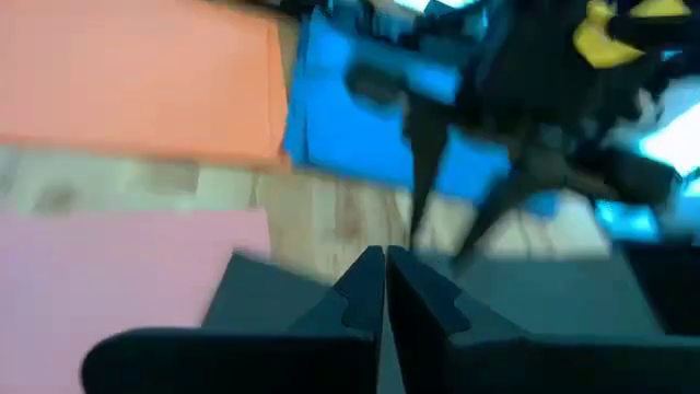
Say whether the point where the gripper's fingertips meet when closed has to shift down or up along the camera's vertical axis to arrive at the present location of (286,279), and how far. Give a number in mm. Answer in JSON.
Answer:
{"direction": "down", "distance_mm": 34}

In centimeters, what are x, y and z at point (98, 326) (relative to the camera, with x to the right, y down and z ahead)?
(-13.3, 6.6, 18.3)

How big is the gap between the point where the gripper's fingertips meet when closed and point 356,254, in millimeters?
161

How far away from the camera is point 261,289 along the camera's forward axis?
0.227 m

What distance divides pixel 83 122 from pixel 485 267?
32.9 centimetres

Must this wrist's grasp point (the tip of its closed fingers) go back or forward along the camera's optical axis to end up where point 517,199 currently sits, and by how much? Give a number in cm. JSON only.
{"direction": "forward", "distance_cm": 8.3}

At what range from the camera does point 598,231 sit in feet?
1.336

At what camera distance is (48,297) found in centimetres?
18.2

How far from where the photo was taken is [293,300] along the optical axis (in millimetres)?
231

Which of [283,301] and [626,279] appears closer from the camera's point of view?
[283,301]

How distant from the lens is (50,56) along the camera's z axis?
262 mm

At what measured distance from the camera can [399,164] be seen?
333mm

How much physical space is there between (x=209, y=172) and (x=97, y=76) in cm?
11.8

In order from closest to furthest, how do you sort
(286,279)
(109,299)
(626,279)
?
(109,299) → (286,279) → (626,279)

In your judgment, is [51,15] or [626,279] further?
[626,279]

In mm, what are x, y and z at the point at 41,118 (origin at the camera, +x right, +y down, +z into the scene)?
(-208, -55, 233)

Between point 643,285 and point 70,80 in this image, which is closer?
point 70,80

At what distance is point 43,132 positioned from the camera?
22.9 cm

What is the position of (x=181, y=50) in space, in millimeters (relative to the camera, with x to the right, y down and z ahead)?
(-155, -135, 316)

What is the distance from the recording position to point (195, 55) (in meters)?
0.321

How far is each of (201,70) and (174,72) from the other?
0.92 inches

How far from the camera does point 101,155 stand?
0.235m

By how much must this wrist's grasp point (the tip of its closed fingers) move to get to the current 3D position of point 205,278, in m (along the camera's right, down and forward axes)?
(-0.101, 0.029, 0.108)

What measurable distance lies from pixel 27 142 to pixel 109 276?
0.108m

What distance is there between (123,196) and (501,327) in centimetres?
24.2

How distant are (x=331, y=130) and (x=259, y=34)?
0.484ft

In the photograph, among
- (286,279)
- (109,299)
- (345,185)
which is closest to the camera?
(109,299)
